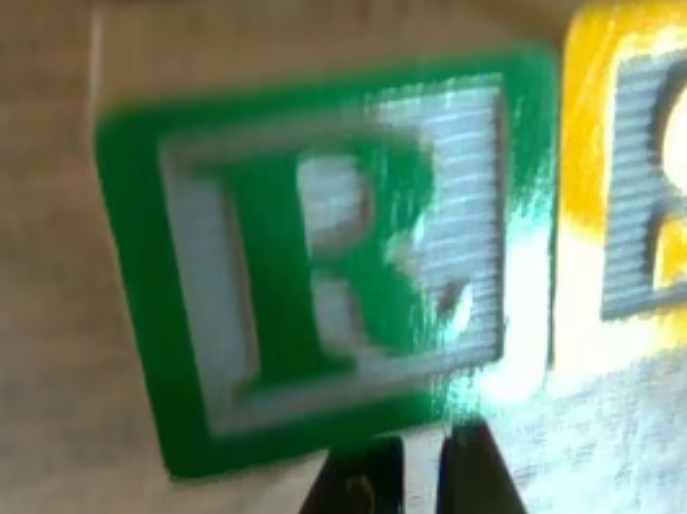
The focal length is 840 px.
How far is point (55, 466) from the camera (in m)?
0.09
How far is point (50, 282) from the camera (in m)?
0.08
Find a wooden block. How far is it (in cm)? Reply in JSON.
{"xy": [326, 107], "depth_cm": 5.2}
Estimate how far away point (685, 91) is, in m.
0.06
